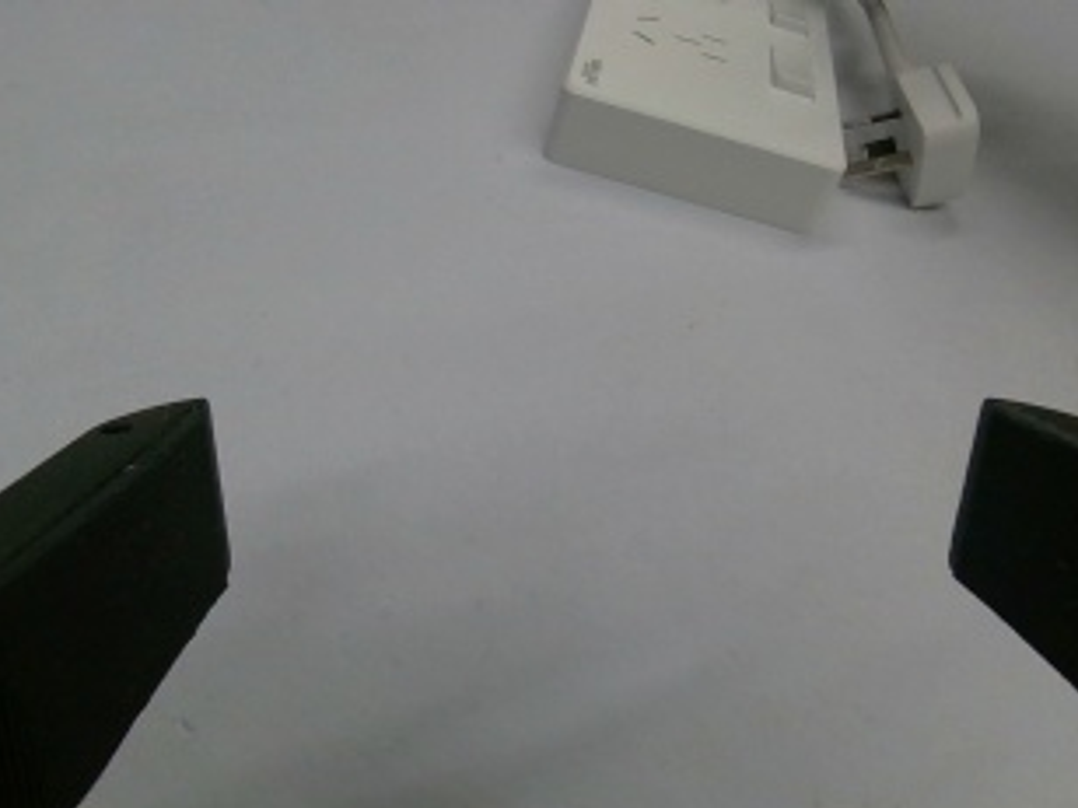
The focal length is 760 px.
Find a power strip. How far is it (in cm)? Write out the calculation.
Location: (701, 117)
Opposite edges: (577, 50), (840, 125)
Size in pixels = √((840 − 577)² + (125 − 50)²) = 273 px
Real size ≈ 8.4 cm
Distance from the camera = focal length × real size / size in pixels = 760 × 8.4 / 273 = 23.4 cm
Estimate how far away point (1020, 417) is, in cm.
8.2
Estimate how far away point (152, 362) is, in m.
0.161
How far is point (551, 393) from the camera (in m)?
0.179
